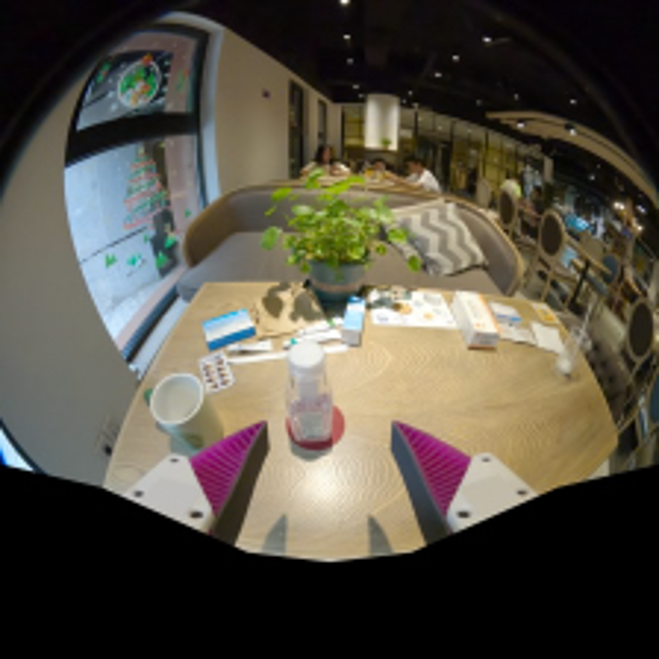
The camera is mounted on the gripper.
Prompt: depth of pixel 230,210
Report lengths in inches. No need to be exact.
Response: 54 in

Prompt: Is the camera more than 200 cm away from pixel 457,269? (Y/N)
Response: N

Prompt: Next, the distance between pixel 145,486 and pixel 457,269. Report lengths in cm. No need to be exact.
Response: 141 cm

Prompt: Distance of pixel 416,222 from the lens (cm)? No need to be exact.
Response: 123 cm

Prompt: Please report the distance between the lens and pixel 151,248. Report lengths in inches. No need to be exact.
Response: 43 in

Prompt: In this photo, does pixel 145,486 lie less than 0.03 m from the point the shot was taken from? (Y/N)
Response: N

